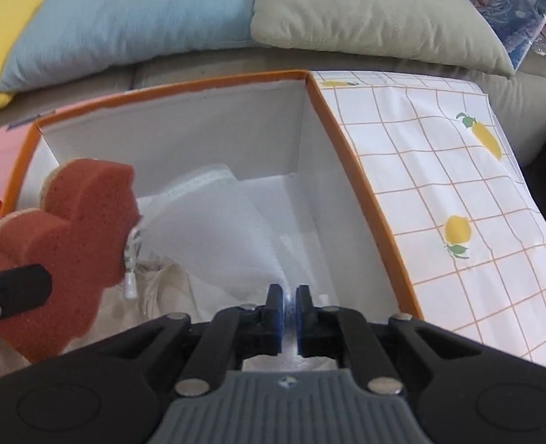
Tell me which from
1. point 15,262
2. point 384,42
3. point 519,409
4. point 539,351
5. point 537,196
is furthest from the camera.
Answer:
point 537,196

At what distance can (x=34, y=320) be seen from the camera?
0.12 metres

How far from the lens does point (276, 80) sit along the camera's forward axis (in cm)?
22.3

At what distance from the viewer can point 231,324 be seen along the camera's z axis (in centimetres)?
8.8

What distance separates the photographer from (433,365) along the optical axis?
60mm

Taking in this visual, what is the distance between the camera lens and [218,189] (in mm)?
146

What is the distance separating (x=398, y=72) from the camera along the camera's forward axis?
44.2cm

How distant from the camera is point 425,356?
0.07m

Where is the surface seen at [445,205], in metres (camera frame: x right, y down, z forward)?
(0.174, -0.016, 0.301)

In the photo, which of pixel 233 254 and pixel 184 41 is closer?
pixel 233 254

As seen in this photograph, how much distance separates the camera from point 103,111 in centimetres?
20.7

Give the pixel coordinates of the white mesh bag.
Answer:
(216, 227)

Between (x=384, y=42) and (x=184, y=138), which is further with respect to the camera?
(x=384, y=42)

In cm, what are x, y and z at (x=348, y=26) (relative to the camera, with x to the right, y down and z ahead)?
(9.8, -26.2, 37.7)

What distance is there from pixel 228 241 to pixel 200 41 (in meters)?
0.38

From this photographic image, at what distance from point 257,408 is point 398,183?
0.993 feet

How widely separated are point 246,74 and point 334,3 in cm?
26.7

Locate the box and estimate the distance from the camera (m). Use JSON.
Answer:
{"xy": [163, 88], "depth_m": 0.209}

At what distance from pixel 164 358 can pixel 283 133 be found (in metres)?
0.23

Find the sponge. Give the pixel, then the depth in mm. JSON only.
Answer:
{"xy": [67, 244], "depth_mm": 135}
